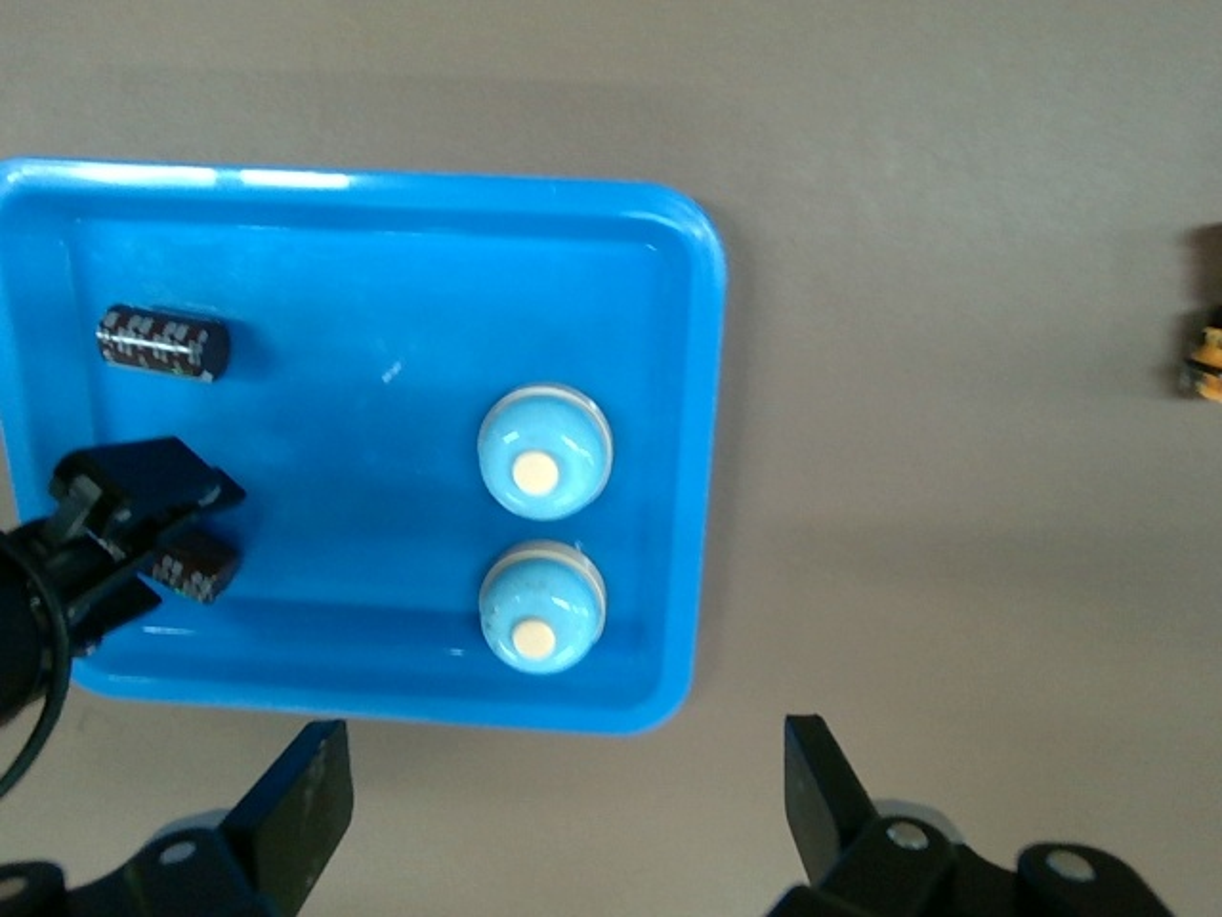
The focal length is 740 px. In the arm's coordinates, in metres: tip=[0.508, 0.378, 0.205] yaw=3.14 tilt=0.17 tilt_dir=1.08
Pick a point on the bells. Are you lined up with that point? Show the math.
Bells: pixel (545, 451)
Going straight down, the gripper lands at: (621, 473)
Error right in the image ≈ -0.031 m
Error up in the image ≈ 0.022 m
Image right, in the arm's axes = (cos(yaw), sin(yaw)) = (cos(3.14), sin(3.14)) = (-1.000, 0.002)
Image up, in the arm's axes = (-sin(yaw), cos(yaw)) = (-0.002, -1.000)
Move = error right × image right + error up × image up = -0.031 × (-1.000, 0.002) + 0.022 × (-0.002, -1.000) = (0.031, -0.022) m
New position = tip + move = (0.508, 0.378) + (0.031, -0.022) = (0.539, 0.356) m
Length of the move = √(0.031² + (-0.022)²) = 0.038 m
Lined up (within 0.02 m)? 0.038 ≥ 0.02, so no
